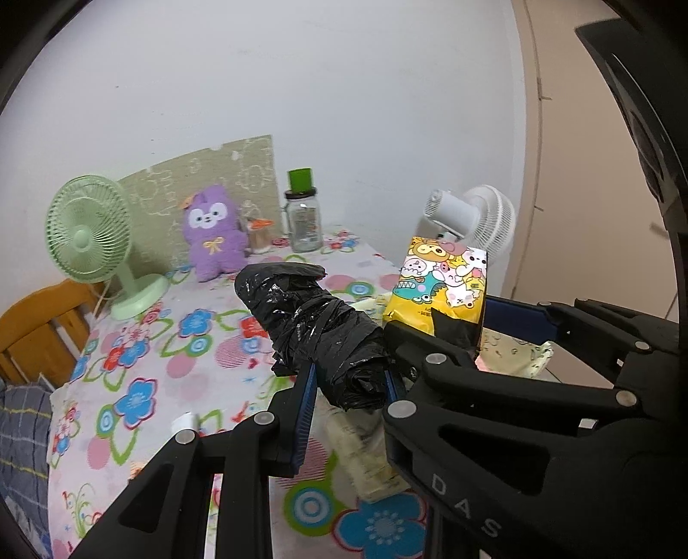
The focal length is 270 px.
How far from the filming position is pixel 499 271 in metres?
1.174

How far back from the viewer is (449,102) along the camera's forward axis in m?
0.651

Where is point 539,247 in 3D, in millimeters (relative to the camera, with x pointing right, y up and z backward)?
(863, 241, -944)

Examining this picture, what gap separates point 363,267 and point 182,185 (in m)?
0.483

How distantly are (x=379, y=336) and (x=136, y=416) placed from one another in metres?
0.349

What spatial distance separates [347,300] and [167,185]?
1.709 feet

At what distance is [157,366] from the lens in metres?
0.322

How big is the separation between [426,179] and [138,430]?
3.126 feet

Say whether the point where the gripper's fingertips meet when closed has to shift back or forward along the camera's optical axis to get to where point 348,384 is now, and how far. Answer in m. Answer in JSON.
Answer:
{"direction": "back", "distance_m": 0.030}

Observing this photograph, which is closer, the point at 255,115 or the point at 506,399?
the point at 506,399

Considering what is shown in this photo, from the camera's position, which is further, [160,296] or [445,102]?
[445,102]

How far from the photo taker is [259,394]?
0.938 ft

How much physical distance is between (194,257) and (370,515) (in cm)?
55.6

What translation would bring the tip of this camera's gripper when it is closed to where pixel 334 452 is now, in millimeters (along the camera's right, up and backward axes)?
(-12, -112, -96)

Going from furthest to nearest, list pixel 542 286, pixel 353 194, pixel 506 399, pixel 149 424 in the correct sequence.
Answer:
pixel 542 286 → pixel 353 194 → pixel 149 424 → pixel 506 399

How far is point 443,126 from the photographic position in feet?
2.281

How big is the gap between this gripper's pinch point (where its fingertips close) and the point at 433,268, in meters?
0.072

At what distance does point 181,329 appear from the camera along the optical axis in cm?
39.3

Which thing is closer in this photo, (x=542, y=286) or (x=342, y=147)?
(x=342, y=147)

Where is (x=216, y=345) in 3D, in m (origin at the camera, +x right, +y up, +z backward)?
(-0.195, -0.067, -0.357)

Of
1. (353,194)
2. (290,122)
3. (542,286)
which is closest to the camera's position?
(290,122)

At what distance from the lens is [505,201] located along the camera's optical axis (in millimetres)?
627

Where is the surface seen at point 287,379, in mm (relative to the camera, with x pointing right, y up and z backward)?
(-72, -95, -305)

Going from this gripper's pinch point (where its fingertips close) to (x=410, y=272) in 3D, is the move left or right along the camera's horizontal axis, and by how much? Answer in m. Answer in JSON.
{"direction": "right", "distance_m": 0.035}

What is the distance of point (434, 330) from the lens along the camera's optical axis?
11.8cm

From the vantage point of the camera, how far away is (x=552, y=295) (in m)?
0.931

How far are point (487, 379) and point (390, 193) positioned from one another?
2.576ft
